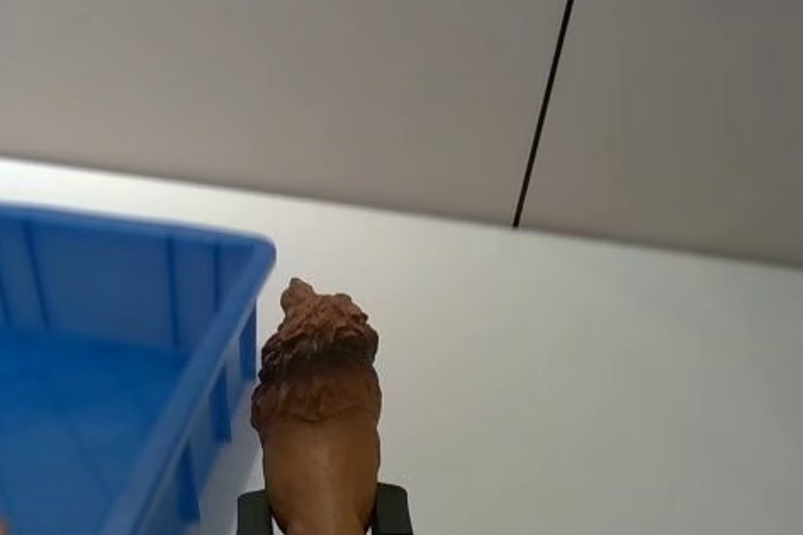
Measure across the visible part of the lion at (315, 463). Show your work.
Actual span ≈ 2.9 cm
Edges: (262, 463), (379, 463)
Span in the image = 379 - 262 = 117 px
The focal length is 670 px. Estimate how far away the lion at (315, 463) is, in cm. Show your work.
Depth = focal length * actual span / span in the image = 670 * 2.9 / 117 = 16.6 cm
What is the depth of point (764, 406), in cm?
35.8
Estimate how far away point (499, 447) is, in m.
0.32
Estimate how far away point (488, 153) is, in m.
0.50
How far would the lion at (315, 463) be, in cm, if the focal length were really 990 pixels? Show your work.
Depth = focal length * actual span / span in the image = 990 * 2.9 / 117 = 24.5 cm
